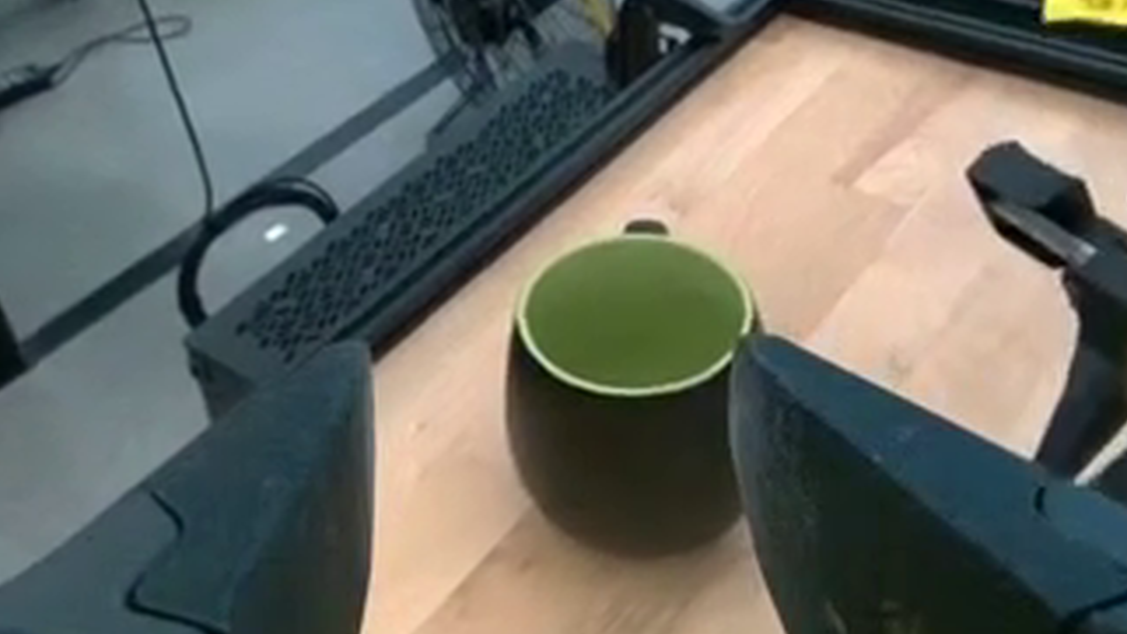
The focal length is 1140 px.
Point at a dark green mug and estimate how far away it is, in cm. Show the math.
Location: (635, 317)
Edge pixels: (612, 550), (642, 222)
Apparent size = √((642 − 612)² + (550 − 222)²) = 329 px
Actual size ≈ 12.5 cm
Distance = focal length × actual size ÷ apparent size = 1140 × 12.5 ÷ 329 = 43.3 cm
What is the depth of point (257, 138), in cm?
236.3
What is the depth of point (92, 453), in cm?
169.5
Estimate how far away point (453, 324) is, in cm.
57.3
